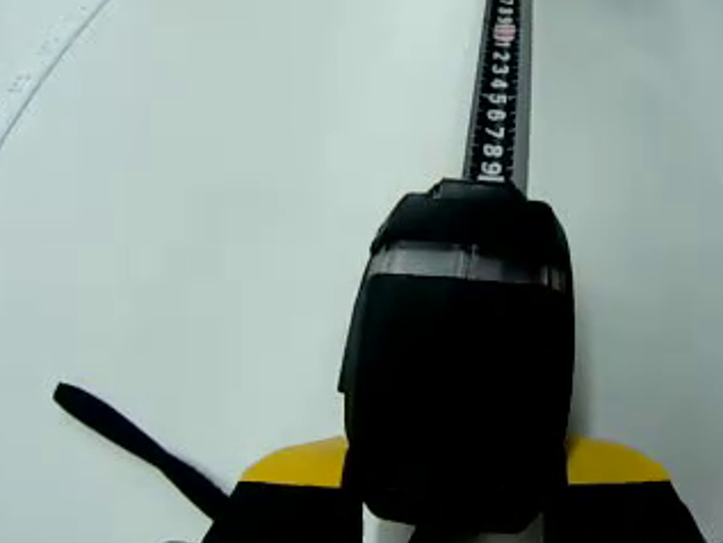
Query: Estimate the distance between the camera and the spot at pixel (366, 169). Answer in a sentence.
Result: The depth is 0.215 m.
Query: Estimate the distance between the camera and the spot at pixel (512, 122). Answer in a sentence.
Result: The depth is 0.208 m.
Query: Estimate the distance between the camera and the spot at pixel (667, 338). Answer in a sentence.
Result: The depth is 0.159 m.
